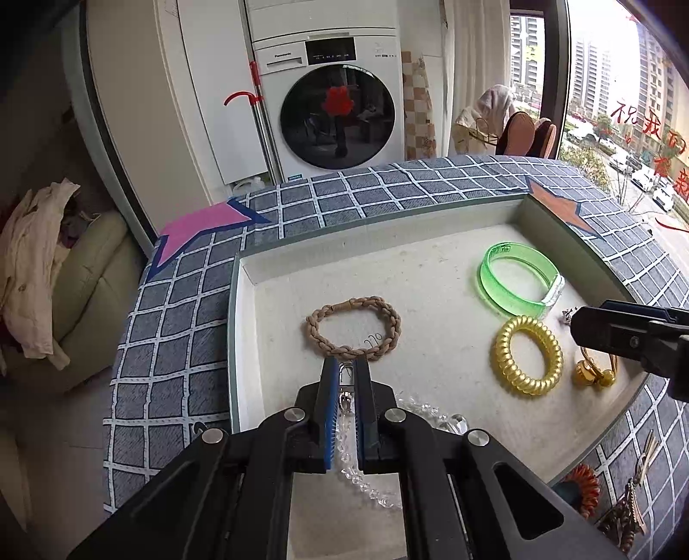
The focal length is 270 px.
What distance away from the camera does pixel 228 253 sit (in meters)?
0.253

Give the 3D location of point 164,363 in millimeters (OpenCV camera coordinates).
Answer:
(-150, 56, 175)

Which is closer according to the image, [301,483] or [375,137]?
[301,483]

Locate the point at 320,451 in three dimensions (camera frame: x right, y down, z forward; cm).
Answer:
(-0.8, 4.5, 6.7)

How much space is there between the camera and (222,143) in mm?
898

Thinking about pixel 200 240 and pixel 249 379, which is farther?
pixel 200 240

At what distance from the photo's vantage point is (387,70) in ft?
2.682

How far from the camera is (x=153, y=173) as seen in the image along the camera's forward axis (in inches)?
24.81

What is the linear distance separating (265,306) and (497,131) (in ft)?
3.145

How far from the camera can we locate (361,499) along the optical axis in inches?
4.14

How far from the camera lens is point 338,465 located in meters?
0.118

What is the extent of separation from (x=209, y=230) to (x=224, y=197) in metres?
0.886

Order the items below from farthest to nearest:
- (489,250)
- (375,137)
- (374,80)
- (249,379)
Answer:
(375,137), (374,80), (489,250), (249,379)

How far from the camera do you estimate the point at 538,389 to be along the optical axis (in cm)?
12.2

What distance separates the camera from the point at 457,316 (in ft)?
0.561

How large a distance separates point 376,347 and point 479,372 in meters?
0.066

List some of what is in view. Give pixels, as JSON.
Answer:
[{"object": "crystal chain", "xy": [347, 448]}]

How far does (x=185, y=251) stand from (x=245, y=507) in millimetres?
302
